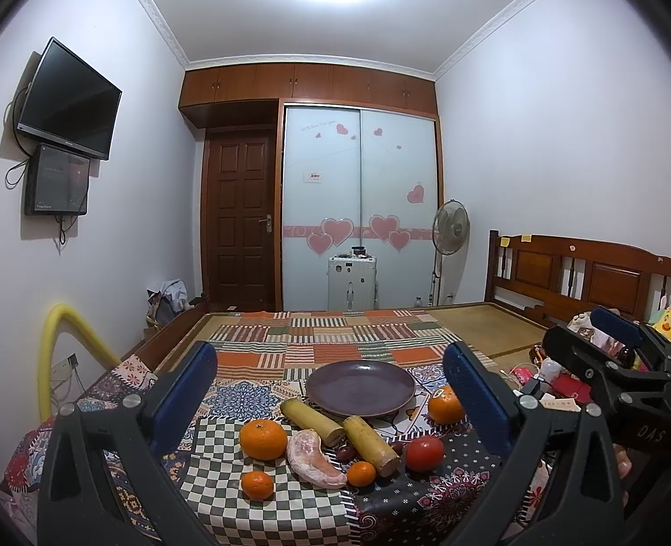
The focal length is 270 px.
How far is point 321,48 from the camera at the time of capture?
6.059 feet

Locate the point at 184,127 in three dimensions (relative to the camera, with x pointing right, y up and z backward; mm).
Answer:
(-1540, 1474, -2173)

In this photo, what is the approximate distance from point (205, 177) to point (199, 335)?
2.19m

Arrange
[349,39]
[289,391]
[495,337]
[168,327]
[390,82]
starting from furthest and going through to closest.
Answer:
1. [390,82]
2. [349,39]
3. [495,337]
4. [168,327]
5. [289,391]

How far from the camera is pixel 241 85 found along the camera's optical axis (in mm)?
1972

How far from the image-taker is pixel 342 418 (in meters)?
0.40

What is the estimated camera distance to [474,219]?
6.386 feet

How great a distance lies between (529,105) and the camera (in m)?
1.12

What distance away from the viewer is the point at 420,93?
2.21m

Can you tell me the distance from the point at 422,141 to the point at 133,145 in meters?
2.48

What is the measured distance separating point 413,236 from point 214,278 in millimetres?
2147

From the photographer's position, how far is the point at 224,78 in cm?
193.1

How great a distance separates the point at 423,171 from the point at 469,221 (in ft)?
2.29

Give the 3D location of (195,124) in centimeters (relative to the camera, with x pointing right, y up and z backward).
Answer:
(-156.0, 164.2, -240.3)

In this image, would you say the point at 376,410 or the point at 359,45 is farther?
the point at 359,45

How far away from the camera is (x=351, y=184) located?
230.9cm

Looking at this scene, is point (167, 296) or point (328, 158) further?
point (328, 158)

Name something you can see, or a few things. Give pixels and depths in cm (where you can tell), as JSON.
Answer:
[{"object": "cloth", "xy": [286, 510]}, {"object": "red tomato", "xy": [424, 454], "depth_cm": 25.5}, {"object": "yellow tube", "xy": [46, 349]}, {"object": "empty purple plate", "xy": [360, 386], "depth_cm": 47.4}, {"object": "wooden headboard", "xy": [572, 277]}, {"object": "peeled pomelo segment", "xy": [313, 459], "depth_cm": 27.7}]
